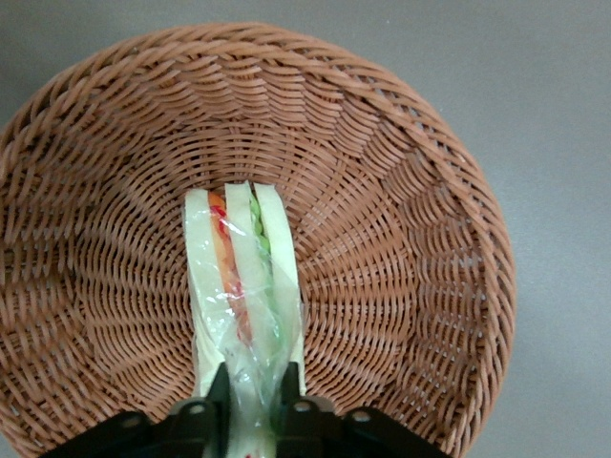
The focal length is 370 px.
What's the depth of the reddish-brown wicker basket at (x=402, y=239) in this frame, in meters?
0.226 m
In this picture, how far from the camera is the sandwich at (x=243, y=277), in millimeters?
170 mm
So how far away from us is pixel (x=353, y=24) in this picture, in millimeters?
218 mm
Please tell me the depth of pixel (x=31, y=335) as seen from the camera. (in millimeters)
218 mm
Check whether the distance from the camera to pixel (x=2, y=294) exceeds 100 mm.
yes
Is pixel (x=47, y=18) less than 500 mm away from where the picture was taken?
yes
